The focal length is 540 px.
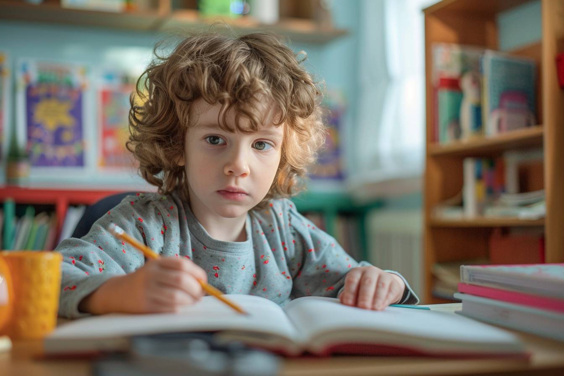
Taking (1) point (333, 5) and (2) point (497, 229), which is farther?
(1) point (333, 5)

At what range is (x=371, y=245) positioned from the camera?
279cm

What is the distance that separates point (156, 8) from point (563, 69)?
182 cm

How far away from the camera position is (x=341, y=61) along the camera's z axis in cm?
304

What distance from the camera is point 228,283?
99cm

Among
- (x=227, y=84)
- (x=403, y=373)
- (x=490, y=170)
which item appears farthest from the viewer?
(x=490, y=170)

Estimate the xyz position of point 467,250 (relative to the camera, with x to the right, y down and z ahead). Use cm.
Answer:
(68, 23, 199)

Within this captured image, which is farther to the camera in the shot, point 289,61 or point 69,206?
point 69,206

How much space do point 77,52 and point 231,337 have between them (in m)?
2.41

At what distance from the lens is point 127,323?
530 millimetres

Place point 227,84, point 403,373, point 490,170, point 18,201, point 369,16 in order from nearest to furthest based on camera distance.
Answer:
point 403,373
point 227,84
point 490,170
point 18,201
point 369,16

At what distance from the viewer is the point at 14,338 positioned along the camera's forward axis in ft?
1.81

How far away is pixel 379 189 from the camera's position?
2.68 meters

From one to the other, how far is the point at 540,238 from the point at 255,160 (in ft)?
3.40

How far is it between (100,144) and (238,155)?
6.23ft

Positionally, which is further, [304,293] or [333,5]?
[333,5]

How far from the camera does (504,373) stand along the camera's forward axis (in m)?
0.47

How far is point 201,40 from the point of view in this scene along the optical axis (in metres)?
1.05

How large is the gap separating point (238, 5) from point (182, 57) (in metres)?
1.78

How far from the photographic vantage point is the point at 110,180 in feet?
8.63

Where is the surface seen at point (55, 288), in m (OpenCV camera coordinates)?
(-0.24, 0.11, 0.58)

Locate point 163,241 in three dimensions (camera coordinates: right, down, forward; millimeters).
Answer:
(-210, 95, 956)

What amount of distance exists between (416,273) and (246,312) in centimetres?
199
